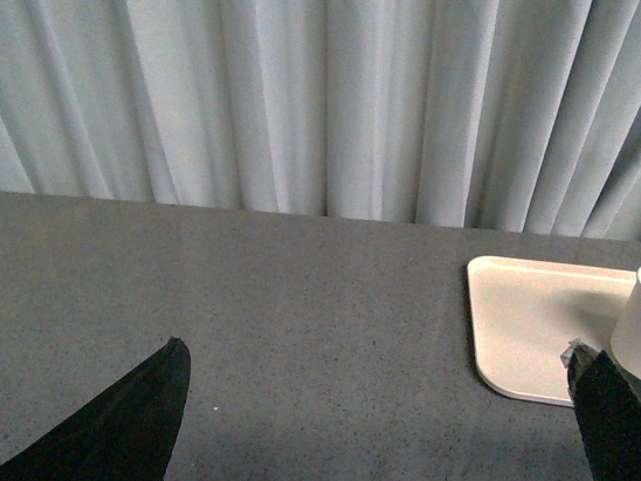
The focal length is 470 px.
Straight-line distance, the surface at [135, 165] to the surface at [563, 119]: 0.604 m.
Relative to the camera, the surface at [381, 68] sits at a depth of 0.578 m.
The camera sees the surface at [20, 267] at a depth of 0.573 m.
